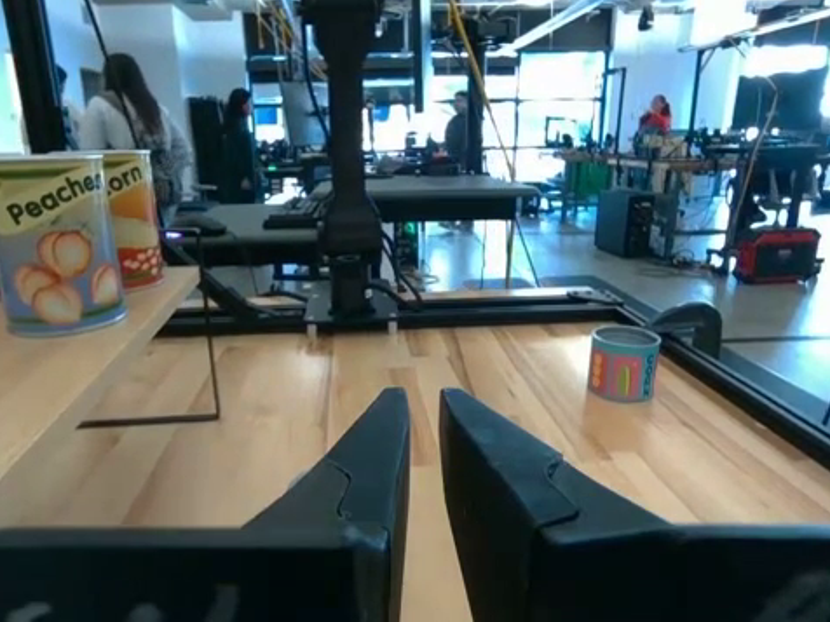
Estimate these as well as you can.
To line the gripper up with the can at column 44, row 209, it should move 190 millimeters to the left and 1 millimeter up.
The axial distance from the jaws to the can at column 44, row 209 is 203 millimeters.
